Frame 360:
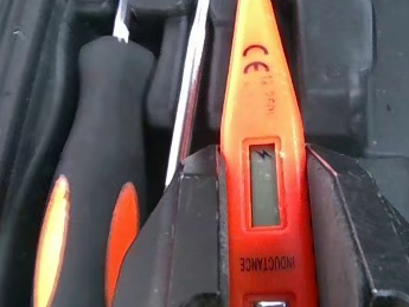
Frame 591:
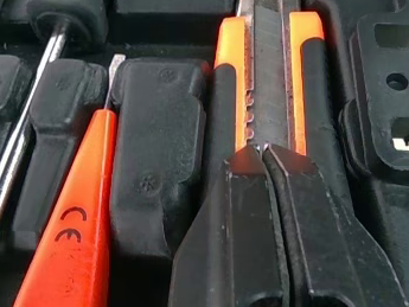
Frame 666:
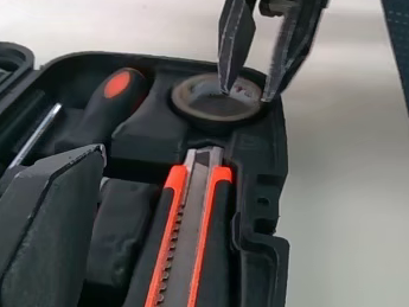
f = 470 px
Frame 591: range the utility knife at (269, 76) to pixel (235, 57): 1.0 cm
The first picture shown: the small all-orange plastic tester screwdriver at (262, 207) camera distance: 8.5 cm
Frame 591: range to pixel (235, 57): 12.0 cm
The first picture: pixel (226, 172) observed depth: 8.9 cm
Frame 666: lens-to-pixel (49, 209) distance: 7.5 cm
